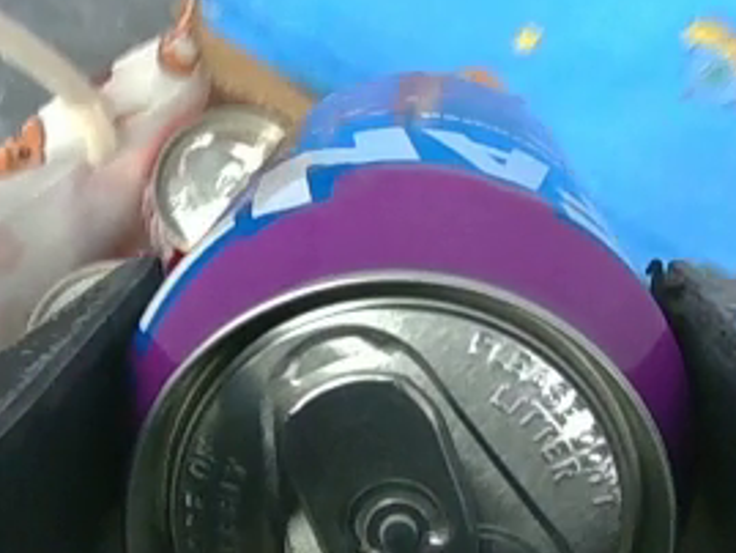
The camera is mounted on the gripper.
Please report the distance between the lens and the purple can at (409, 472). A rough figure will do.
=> 10 cm
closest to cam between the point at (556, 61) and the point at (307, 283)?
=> the point at (307, 283)
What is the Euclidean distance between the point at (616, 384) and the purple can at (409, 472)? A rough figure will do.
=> 2 cm
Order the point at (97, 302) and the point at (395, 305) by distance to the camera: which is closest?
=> the point at (395, 305)
